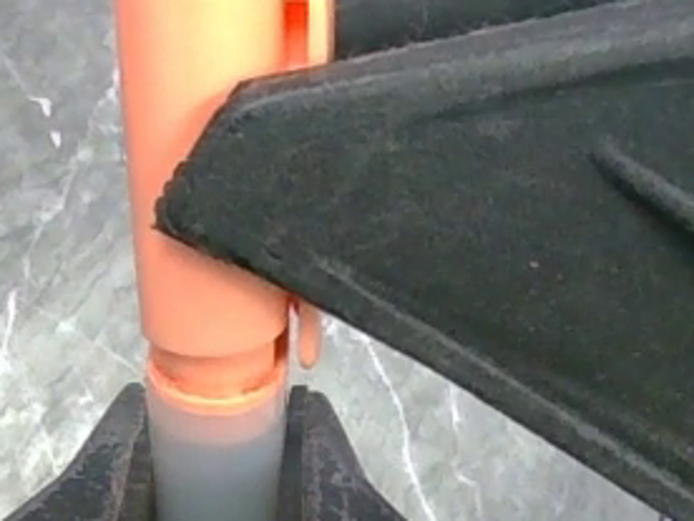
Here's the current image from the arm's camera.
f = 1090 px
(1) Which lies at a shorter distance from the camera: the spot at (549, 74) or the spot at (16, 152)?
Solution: The spot at (549, 74)
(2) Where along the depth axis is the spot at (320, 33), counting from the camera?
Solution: Approximately 95 millimetres
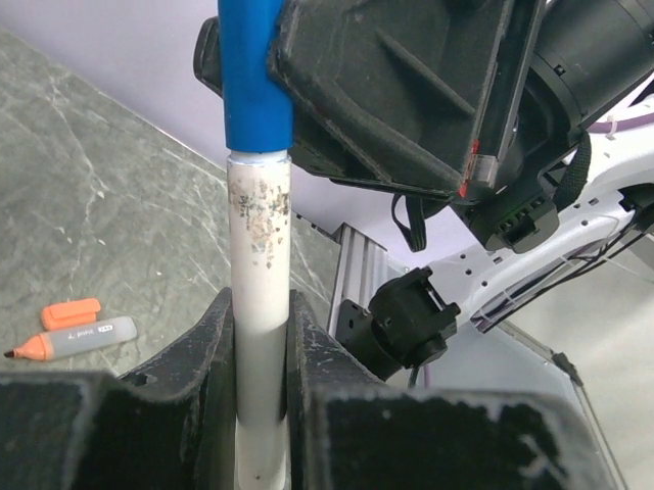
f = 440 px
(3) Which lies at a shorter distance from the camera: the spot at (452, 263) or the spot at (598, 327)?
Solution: The spot at (452, 263)
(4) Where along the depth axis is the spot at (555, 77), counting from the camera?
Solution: Approximately 209 millimetres
